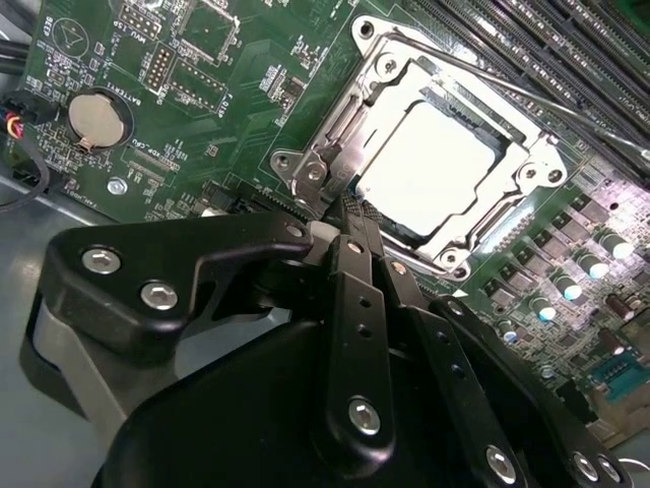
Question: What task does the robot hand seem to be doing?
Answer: It seems to be working at the processor socket, perhaps fitting or removing the processor.

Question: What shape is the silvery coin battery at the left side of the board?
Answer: Round and flat

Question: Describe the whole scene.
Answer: A black, multi-fingered robotic hand reaches over a green circuit board, with its fingertips close together beside a metal-framed processor socket. A bright, shiny processor sits in the frame, with long dark memory slots at the upper right and a round battery at the left. Small electronic components and a few cables are visible around the board.

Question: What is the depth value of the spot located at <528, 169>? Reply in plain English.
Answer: Around 15 cm.

